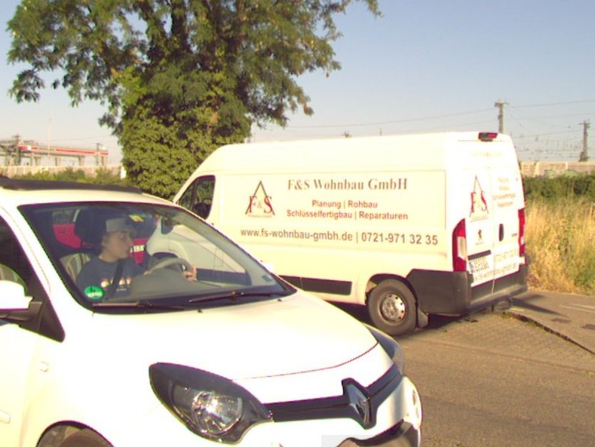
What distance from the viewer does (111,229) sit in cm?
418

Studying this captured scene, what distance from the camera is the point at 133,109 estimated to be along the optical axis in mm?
21795

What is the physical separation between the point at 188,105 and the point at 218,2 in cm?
305

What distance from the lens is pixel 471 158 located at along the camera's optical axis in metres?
9.06

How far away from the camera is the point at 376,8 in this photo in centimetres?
2151

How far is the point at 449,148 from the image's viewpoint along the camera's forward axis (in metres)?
8.89

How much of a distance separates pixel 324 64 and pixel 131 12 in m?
7.49

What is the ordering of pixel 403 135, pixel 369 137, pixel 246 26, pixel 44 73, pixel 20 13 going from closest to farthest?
pixel 403 135
pixel 369 137
pixel 20 13
pixel 246 26
pixel 44 73

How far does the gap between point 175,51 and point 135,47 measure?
293 cm

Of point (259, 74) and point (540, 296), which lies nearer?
point (540, 296)

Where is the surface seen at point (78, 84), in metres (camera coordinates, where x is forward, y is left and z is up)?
(22.46, 6.75, 4.16)

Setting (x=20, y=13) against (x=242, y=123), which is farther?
(x=242, y=123)

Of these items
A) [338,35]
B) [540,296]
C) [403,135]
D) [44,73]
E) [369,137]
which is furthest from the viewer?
[338,35]

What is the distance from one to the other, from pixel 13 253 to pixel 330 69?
18.0m

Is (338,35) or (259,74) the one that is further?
(338,35)

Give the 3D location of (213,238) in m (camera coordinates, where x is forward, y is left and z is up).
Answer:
(4.06, 0.45, -0.08)

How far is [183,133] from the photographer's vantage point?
21.3m

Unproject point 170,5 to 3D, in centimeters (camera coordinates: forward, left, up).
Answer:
(2162, 377, 626)

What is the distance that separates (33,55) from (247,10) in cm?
647

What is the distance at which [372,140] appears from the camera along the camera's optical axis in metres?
9.53

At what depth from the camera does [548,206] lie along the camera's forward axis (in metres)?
14.4

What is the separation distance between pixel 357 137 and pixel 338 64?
40.4 feet

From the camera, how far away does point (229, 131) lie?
2196 cm
